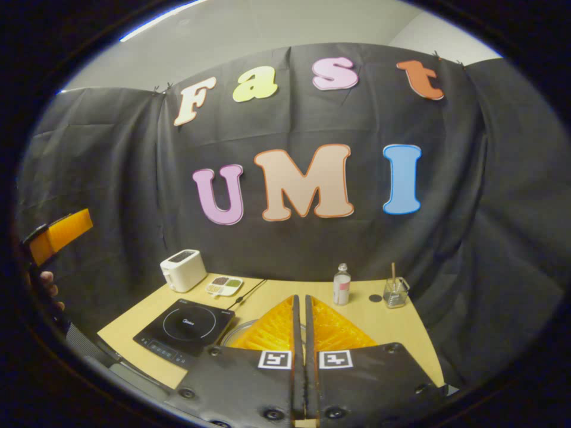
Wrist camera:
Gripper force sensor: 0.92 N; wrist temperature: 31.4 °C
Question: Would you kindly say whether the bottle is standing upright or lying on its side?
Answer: The bottle is standing upright.

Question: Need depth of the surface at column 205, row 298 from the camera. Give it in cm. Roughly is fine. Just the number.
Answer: 71

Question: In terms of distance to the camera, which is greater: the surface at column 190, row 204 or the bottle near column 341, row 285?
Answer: surface at column 190, row 204

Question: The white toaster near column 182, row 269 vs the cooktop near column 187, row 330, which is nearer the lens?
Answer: cooktop

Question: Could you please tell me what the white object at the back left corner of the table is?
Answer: A white toaster

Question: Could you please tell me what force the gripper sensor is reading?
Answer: The gripper force sensor is reading 0.92 N.

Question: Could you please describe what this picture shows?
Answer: A fisheye view shows a gripper with orange fingers in front of a wooden table holding a few kitchen items, with colourful letters spelling "Fast UMI" on a black curtain behind it.

